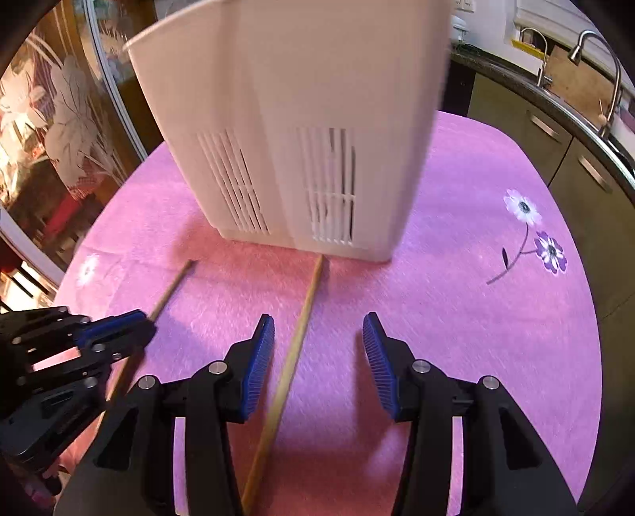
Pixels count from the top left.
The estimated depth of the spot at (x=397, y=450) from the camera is 97 mm.
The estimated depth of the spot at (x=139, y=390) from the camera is 60 mm.
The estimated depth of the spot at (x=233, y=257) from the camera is 172 mm.
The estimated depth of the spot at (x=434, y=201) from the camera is 191 mm.
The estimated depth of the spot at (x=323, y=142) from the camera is 91 mm.
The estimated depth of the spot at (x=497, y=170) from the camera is 217 mm.
